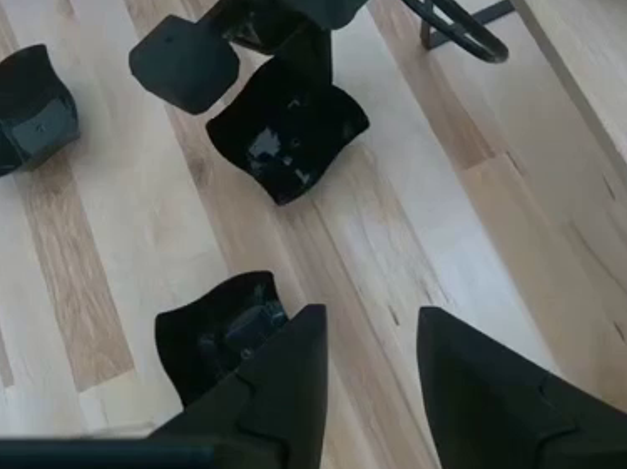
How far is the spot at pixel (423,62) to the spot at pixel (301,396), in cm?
37.2 cm

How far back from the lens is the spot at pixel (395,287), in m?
0.366 m

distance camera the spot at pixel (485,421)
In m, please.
0.072 m

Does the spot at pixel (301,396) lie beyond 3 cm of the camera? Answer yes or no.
yes

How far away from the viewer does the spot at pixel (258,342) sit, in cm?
36.1 cm

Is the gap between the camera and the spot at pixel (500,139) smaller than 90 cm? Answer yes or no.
yes

